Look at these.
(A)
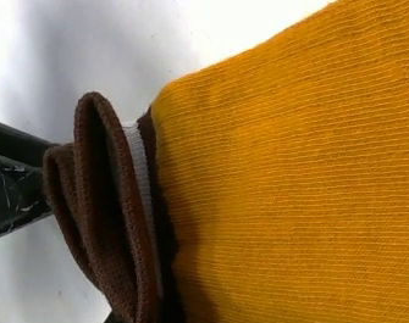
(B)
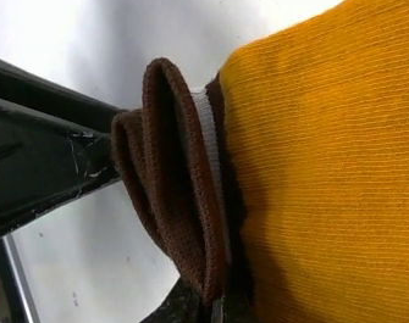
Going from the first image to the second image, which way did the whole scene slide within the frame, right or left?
right
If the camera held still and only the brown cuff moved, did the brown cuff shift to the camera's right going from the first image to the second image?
yes
